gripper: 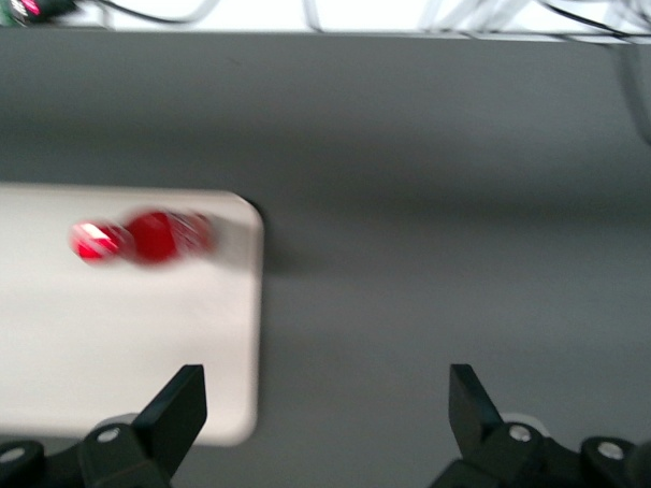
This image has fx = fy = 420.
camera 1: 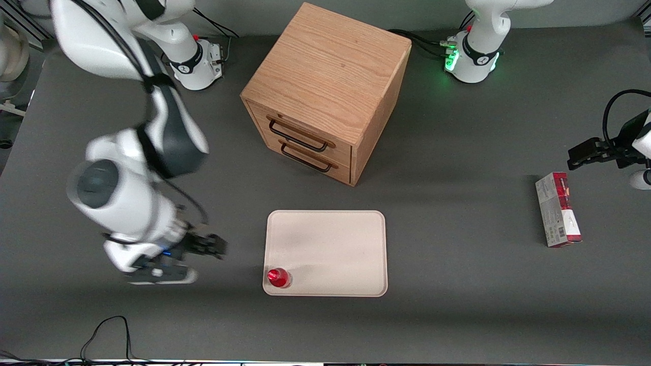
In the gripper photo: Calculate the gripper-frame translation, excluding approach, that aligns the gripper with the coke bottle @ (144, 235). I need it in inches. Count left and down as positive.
[+6.0, -1.1]
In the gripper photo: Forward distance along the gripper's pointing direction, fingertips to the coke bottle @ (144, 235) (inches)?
6.8
